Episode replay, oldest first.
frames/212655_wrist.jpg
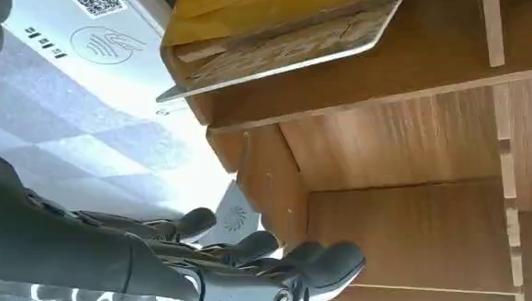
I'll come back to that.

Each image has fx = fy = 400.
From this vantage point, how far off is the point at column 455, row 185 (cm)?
19.3 cm
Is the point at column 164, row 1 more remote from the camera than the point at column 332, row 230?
No
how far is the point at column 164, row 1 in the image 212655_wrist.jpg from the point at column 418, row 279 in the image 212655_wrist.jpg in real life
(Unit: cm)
17.0 cm
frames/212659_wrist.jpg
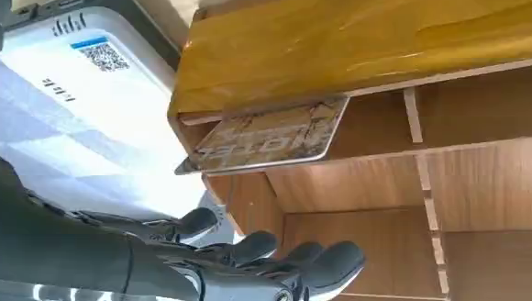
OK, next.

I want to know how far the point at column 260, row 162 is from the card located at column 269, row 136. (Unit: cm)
1.7 cm
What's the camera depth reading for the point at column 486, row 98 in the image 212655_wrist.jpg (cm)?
16.2 cm
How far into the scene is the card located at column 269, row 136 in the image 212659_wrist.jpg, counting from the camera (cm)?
13.4 cm
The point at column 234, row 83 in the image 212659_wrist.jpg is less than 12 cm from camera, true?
No
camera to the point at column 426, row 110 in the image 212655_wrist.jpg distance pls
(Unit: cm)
17.4 cm
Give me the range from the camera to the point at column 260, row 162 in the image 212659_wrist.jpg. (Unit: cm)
12.0 cm
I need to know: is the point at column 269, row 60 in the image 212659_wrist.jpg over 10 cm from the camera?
Yes
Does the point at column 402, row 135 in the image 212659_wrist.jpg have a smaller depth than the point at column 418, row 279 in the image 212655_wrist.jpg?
Yes
